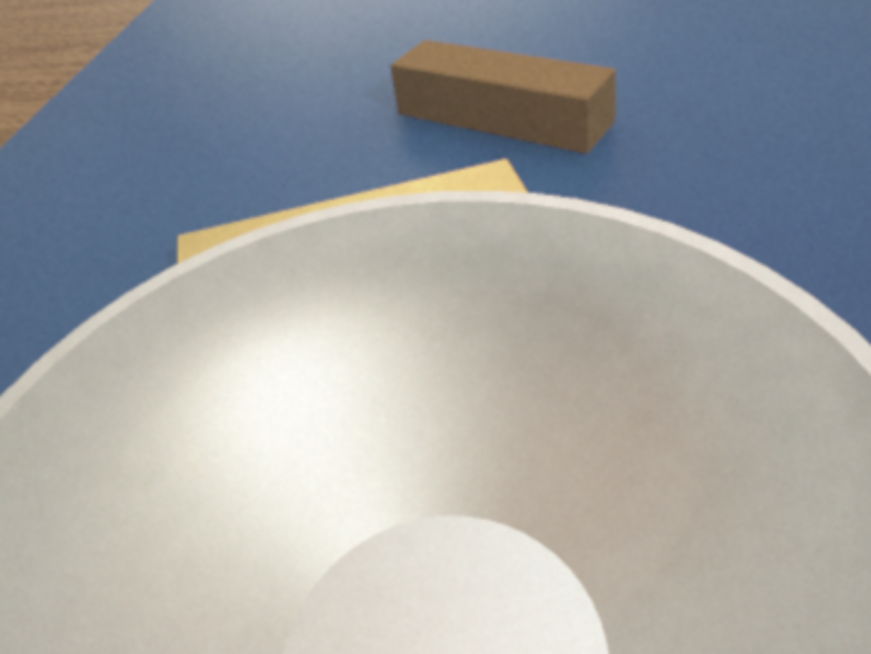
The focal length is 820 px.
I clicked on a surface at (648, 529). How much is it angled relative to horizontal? About 37 degrees
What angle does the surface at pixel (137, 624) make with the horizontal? About 43 degrees
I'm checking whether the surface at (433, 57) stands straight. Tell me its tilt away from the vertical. About 90 degrees
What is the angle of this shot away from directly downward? About 47 degrees
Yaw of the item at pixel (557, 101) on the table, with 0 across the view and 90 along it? About 33 degrees
